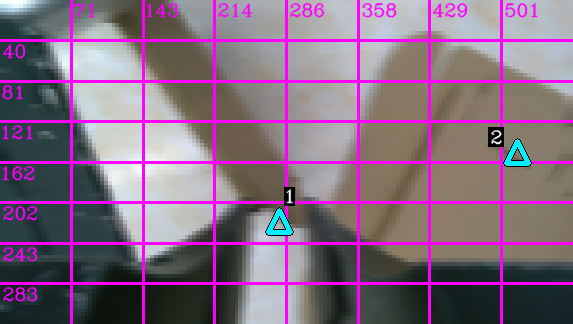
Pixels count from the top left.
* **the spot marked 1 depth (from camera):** 30cm.
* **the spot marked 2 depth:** 33cm.
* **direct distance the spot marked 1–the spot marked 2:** 28cm.
